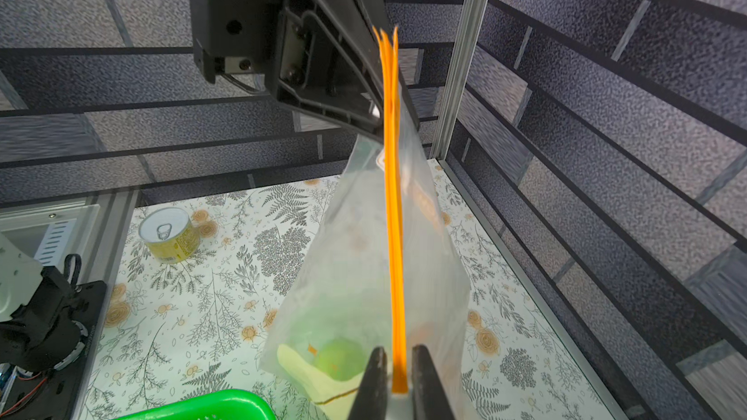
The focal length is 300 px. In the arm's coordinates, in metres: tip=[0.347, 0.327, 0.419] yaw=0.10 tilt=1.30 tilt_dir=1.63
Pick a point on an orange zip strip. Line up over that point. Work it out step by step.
Orange zip strip: pixel (389, 50)
Going straight down, the gripper lands at: (396, 363)
Offset right in the image ≈ -0.012 m
Offset up in the image ≈ 0.085 m
Image right, in the arm's axes = (cos(yaw), sin(yaw)) = (cos(0.10), sin(0.10)) = (0.995, 0.100)
Image up, in the arm's axes = (-sin(yaw), cos(yaw)) = (-0.100, 0.995)
Move = offset right × image right + offset up × image up = -0.012 × (0.995, 0.100) + 0.085 × (-0.100, 0.995) = (-0.020, 0.083) m
Goal = tip + move = (0.347, 0.327) + (-0.020, 0.083) = (0.327, 0.410) m
Length of the move = √((-0.020)² + 0.083²) = 0.085 m
Lined up already (within 0.02 m)? 0.085 ≥ 0.02, so no
